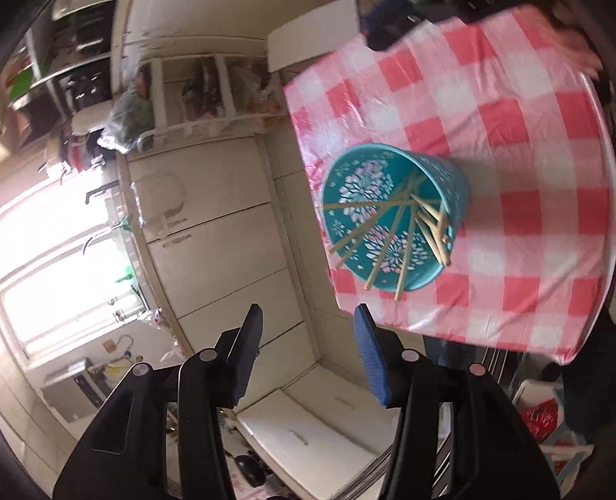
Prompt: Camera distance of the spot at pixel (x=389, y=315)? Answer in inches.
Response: I'd estimate 16.3 inches.

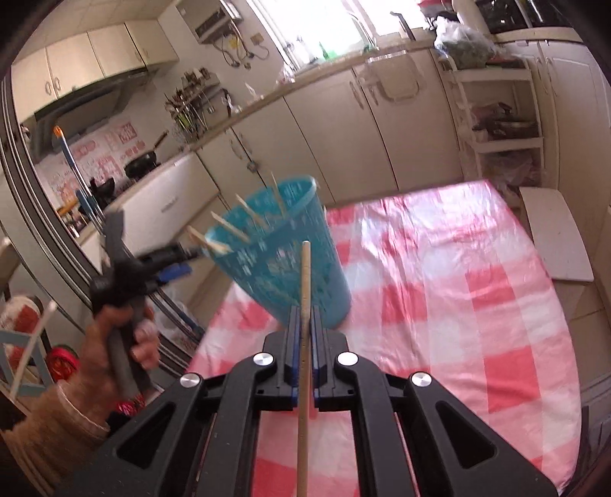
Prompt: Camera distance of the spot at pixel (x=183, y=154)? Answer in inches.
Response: I'd estimate 48.3 inches.

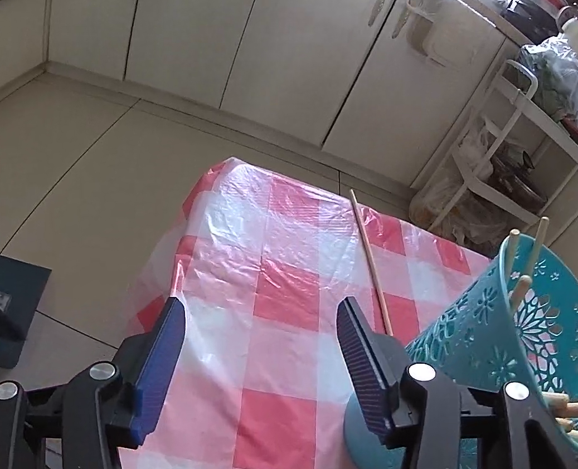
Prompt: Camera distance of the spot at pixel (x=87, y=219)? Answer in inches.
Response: I'd estimate 27.8 inches.

